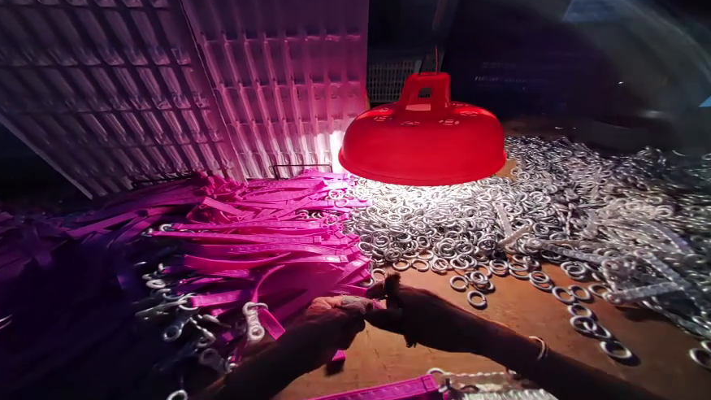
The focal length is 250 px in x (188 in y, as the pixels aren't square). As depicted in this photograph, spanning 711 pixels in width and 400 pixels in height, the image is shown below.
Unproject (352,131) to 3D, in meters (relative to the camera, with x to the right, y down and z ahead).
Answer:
(-0.005, -0.149, 0.423)

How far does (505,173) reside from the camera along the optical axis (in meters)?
0.733

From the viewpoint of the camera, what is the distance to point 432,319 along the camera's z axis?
0.785 feet

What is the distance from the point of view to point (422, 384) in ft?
0.919

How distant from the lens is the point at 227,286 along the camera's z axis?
1.145 feet

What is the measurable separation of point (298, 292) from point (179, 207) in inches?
16.24

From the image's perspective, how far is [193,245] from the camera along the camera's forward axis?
39.9 cm

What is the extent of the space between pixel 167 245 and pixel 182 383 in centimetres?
26.1

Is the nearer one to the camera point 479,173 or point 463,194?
point 479,173

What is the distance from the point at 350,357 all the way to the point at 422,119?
44.7cm

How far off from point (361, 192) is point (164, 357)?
480mm

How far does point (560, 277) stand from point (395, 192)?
0.351 m

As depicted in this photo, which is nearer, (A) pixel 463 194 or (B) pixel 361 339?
(B) pixel 361 339

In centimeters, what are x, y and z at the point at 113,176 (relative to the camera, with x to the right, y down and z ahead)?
(-55.7, -7.0, 55.0)

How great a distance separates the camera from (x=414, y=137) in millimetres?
355

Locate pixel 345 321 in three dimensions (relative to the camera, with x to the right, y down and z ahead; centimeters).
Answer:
(-1.0, 16.8, 25.4)

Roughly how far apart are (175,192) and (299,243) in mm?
380

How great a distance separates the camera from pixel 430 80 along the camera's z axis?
0.359 metres

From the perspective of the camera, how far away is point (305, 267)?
38.3 cm

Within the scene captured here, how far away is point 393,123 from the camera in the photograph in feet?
1.232

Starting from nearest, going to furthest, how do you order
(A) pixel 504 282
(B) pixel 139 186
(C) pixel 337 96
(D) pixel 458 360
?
(D) pixel 458 360 < (A) pixel 504 282 < (C) pixel 337 96 < (B) pixel 139 186

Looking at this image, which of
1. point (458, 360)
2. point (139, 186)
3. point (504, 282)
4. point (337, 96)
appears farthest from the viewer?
point (139, 186)
